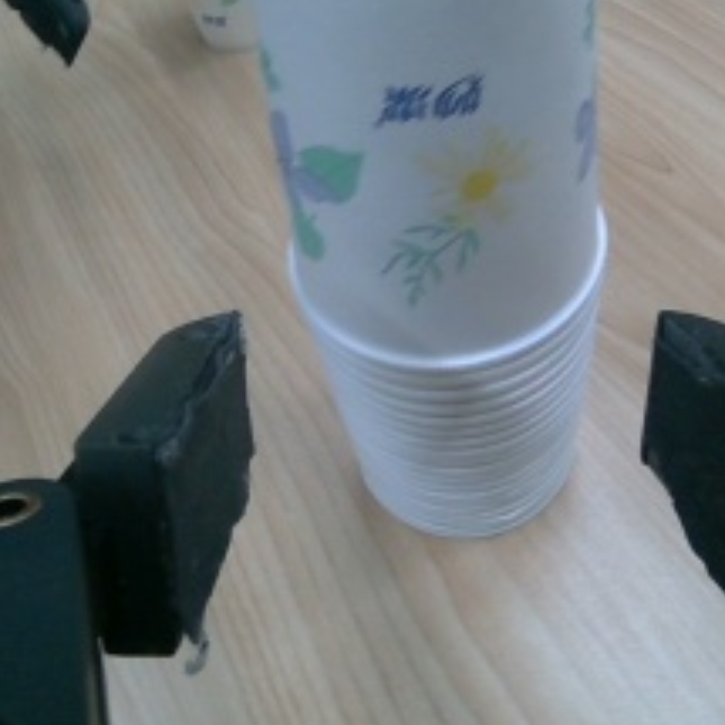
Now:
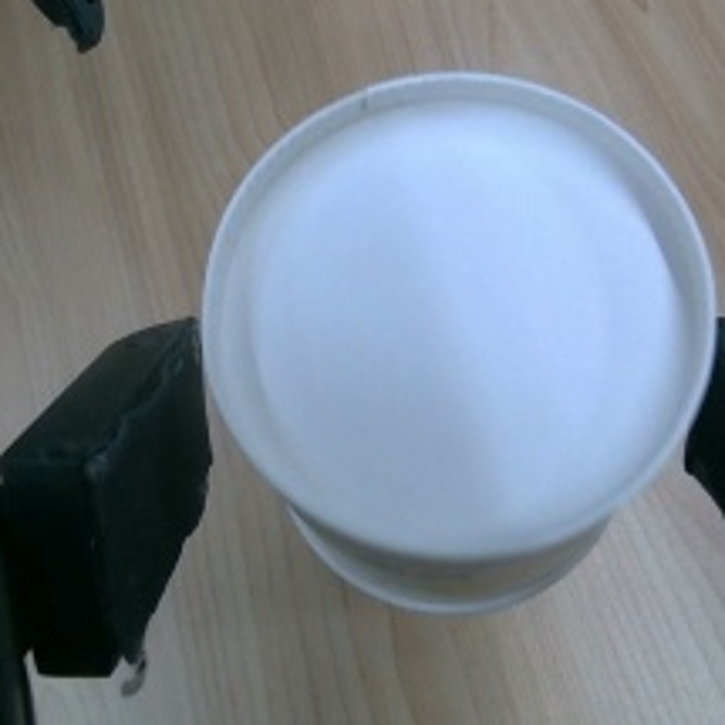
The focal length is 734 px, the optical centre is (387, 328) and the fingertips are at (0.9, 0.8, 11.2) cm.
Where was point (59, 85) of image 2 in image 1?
[39, 218]
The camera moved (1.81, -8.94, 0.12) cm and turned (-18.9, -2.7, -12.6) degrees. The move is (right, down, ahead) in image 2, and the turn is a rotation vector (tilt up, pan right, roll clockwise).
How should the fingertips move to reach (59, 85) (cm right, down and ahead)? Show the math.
Same point in image 1: (39, 218)
Lens distortion: small
With the camera's turn undone = (39, 218) rotated by (18.9, 2.7, 12.6) degrees = (102, -128)
Disparity in y = -128 - 85 = -213 px
Pixels from centre = -128 - 328 = -456 px
Depth = (focal length * move down - pixels from centre * move ahead) / disparity = (734 * (-8.94) - (-456) * 0.12) / (-213) = (-6561.96 - (-54.72)) / (-213) = -6507.24 / (-213) = 30.6 cm
Right of the camera = (x - centre x) * depth / focal length = (59 - 387) * 30.6 / 734 = -13.7 cm
Down from the camera = (y - centre y) * depth / focal length = (85 - 328) * 30.6 / 734 = -10.1 cm
From the fingertips = (right, down, depth) - fingertips = (-13.7, -10.1, 30.6) - (0.9, 0.8, 11.2) = (-14.6, -10.9, 19.4) cm
Would closing now pinch that exact spot? no
